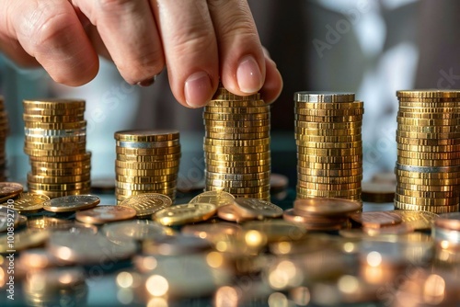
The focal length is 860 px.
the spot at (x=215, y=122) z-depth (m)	0.288
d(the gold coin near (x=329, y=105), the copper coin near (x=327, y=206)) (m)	0.037
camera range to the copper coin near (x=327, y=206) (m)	0.260
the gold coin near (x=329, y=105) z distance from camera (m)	0.278
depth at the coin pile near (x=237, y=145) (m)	0.287
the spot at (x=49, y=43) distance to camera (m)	0.279
